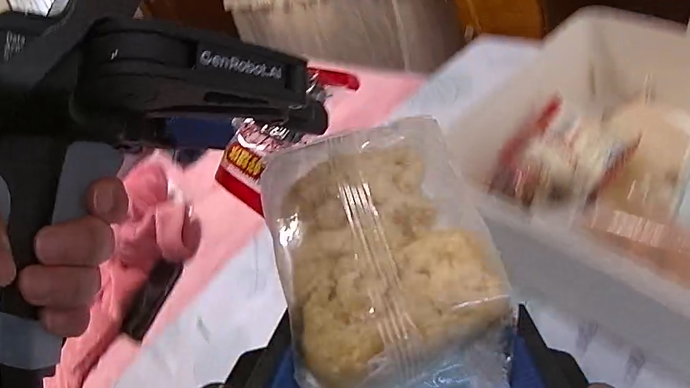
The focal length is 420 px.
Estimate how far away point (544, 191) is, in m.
0.263
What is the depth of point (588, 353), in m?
0.221
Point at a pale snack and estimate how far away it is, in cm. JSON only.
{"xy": [384, 239], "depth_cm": 11.4}
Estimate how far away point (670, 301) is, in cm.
14.5
